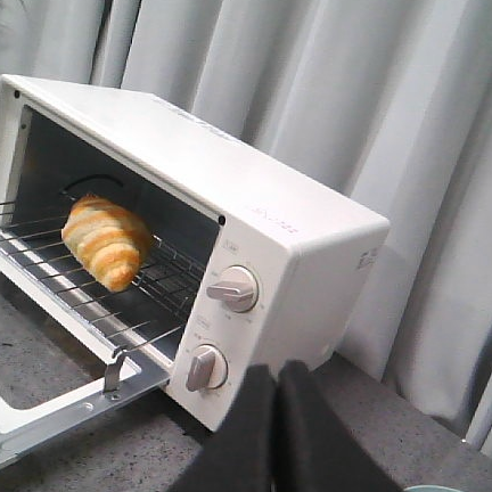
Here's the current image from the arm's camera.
Looking from the camera, where would a wedge on the bread near (107, 237) stop it from drifting sideways into the oven near (251, 277), right or left?
Right
If I put my fingers on the right side of the bread near (107, 237), from the camera's view, are they between the bread near (107, 237) and the oven near (251, 277)?
Yes
